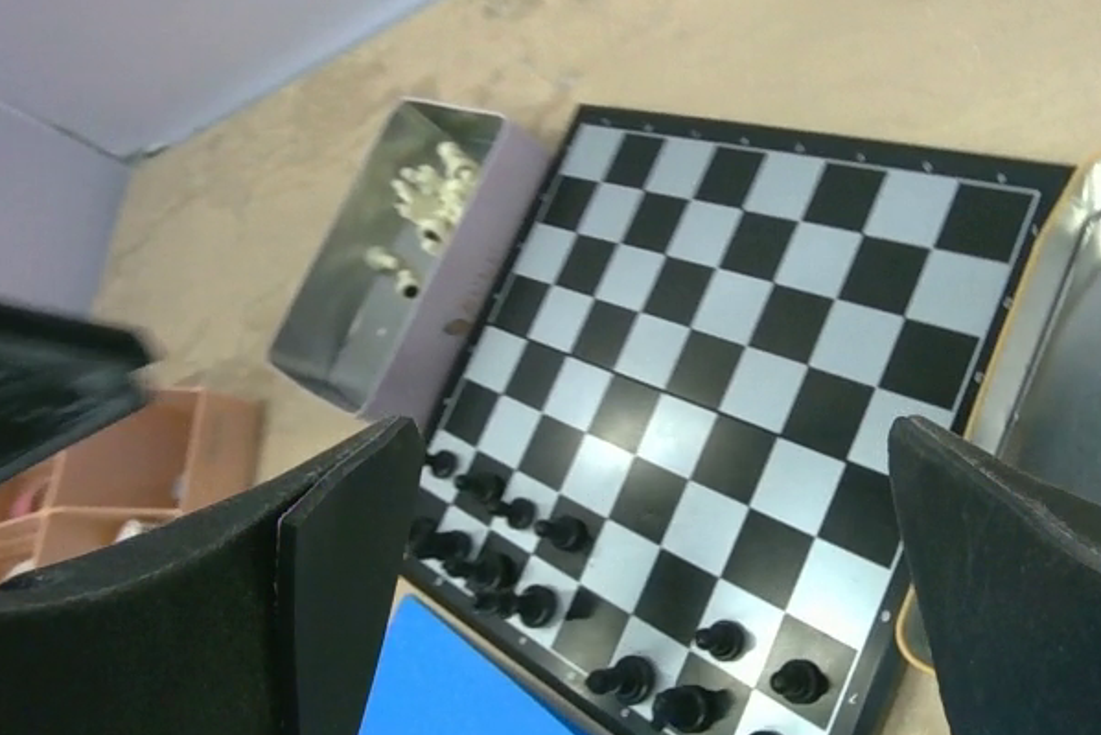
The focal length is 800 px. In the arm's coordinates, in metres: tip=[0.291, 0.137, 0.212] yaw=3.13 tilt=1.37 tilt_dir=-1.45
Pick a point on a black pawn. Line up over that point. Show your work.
Black pawn: pixel (799, 684)
Spot straight below the gripper: (921, 574)
Offset right in the image ~ -0.048 m
Offset up in the image ~ -0.037 m
Image right, in the arm's axes = (cos(yaw), sin(yaw)) = (cos(3.13), sin(3.13)) = (-1.000, 0.012)
Image up, in the arm's axes = (-sin(yaw), cos(yaw)) = (-0.012, -1.000)
Move = offset right * image right + offset up * image up = -0.048 * (-1.000, 0.012) + (-0.037) * (-0.012, -1.000) = (0.048, 0.036) m
New position = tip + move = (0.291, 0.137) + (0.048, 0.036) = (0.339, 0.173) m
Distance to move = sqrt(0.048**2 + 0.036**2) = 0.060 m
Lined up before moving (within 0.02 m)? 0.060 >= 0.02, so no
